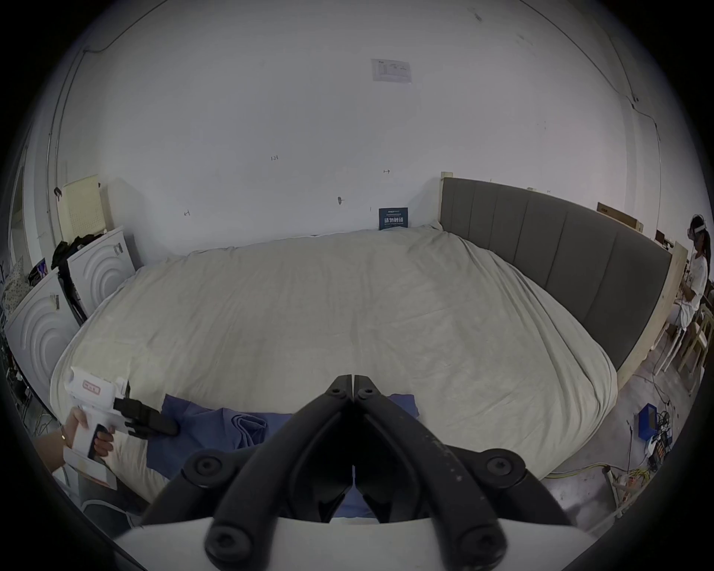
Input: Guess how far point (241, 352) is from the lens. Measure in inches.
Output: That's 15.6 inches.
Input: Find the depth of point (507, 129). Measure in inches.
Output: Around 36.5 inches.
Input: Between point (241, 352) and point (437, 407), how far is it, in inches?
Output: Estimated: 15.5 inches.
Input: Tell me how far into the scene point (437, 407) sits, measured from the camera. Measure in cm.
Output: Roughly 28.6 centimetres.
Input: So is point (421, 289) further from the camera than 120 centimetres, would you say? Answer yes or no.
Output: No.
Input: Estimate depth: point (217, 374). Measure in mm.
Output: Estimated at 341 millimetres.
